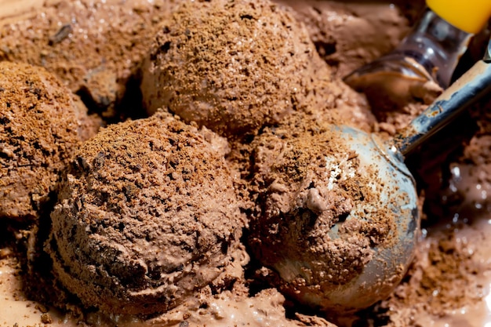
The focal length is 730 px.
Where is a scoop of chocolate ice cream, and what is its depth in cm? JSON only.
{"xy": [143, 217], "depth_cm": 18.6}
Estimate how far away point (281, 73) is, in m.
0.213
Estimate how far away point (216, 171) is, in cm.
20.1
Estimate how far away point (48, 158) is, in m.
0.208
